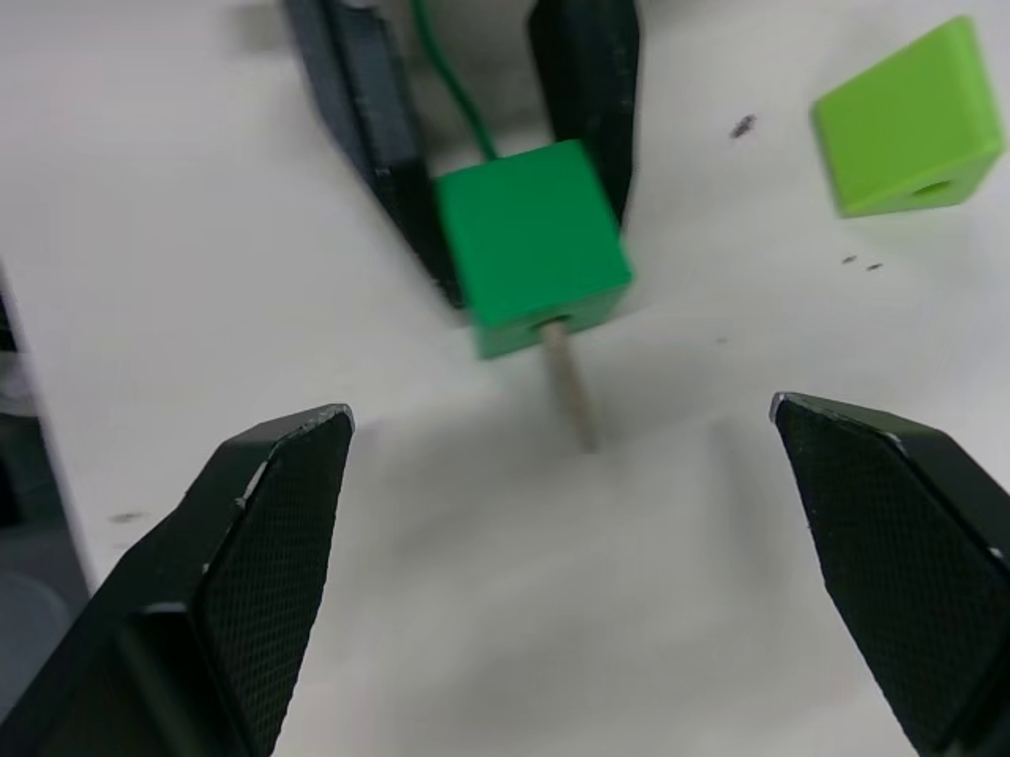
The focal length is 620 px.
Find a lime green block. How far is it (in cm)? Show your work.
Position in the image: (909, 133)
Edge pixels: (889, 57), (932, 206)
Apparent size = √((932 − 889)² + (206 − 57)²) = 155 px
Real size ≈ 3.4 cm
Depth = focal length × real size / apparent size = 620 × 3.4 / 155 = 13.6 cm
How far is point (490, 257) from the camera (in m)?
0.108
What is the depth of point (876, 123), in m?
0.135
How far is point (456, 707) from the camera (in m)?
0.106
